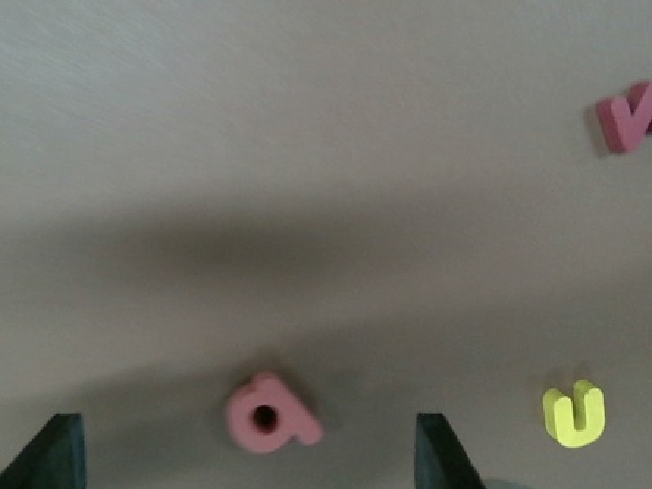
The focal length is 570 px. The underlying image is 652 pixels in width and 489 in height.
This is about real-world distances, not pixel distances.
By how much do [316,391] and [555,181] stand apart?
12.3 cm

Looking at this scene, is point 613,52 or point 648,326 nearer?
point 613,52

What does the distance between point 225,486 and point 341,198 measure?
11.4 centimetres

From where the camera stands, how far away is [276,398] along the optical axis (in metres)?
0.208

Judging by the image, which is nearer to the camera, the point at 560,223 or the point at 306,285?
the point at 306,285

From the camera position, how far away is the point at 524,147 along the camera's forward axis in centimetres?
22.0

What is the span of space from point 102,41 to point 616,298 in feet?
0.724

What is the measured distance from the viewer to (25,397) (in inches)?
7.41

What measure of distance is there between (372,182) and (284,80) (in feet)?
0.158

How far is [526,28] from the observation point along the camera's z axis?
212 millimetres

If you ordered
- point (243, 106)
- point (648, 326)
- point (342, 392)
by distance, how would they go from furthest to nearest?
1. point (648, 326)
2. point (342, 392)
3. point (243, 106)

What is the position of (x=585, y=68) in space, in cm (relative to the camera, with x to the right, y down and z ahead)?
(9.9, -6.8, 22.1)

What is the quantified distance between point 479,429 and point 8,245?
0.622 feet

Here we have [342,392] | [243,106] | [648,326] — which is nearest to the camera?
[243,106]

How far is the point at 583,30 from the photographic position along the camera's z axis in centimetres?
21.8

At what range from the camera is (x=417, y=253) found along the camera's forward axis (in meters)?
0.216

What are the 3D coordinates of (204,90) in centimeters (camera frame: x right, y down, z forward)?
(-4.1, -5.2, 18.6)

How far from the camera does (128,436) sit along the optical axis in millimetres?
200

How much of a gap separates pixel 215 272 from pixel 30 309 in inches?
2.45

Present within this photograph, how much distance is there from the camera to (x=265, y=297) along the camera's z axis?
20.4 cm

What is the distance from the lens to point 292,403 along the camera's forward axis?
0.690ft

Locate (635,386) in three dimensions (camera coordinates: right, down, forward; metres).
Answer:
(0.131, 0.060, 0.254)
